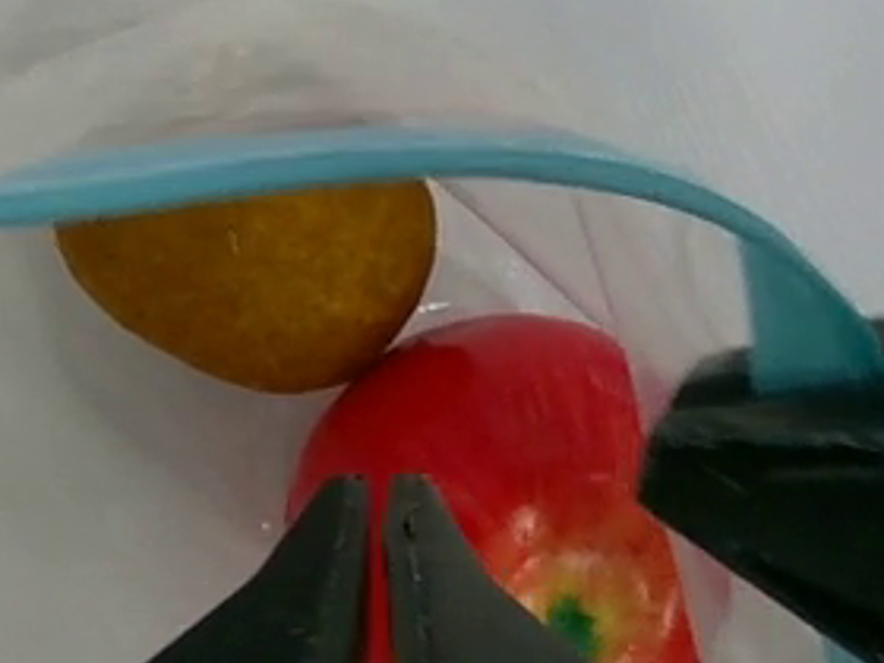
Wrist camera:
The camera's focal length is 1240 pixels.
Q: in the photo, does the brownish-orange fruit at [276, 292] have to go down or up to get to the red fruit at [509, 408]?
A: down
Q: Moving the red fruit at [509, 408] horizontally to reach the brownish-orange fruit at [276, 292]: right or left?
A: left
